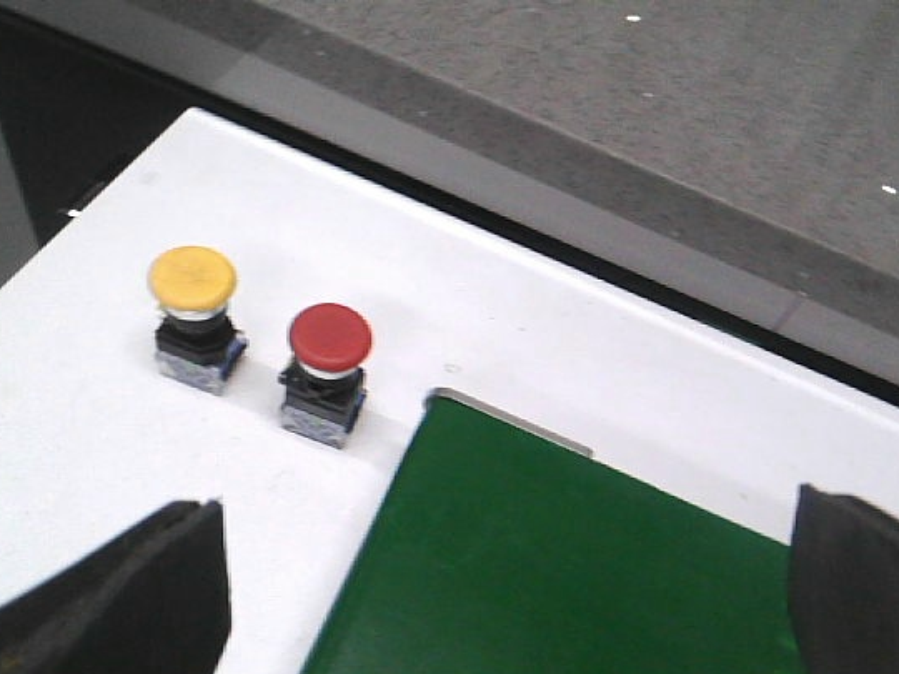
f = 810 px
The red button located at (328, 333) is where the yellow button located at (192, 278) has to end up. Which way does it move, left or right?
Answer:
right
Would you say the red button located at (328, 333) is wider than 20 millimetres? True or false?
Answer:
true
